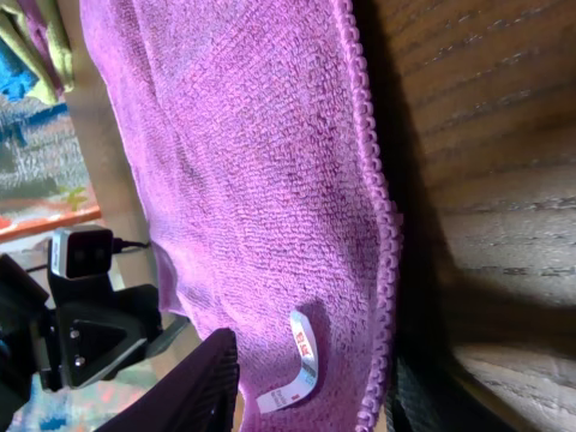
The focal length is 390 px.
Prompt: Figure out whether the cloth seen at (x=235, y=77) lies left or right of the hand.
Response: Left.

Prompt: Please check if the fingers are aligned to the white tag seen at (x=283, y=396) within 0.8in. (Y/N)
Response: N.

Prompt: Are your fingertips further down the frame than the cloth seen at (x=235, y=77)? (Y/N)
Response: Y.

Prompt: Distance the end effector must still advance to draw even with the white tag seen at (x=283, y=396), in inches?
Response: 0.7in.

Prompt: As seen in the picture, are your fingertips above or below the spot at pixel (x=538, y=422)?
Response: Above.

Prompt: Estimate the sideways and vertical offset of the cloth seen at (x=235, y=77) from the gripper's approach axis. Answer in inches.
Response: 0.9in left / 2.3in up.

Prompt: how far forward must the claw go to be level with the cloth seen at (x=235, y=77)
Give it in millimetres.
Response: 56mm.

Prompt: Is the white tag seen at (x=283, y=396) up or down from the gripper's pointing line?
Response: Down.

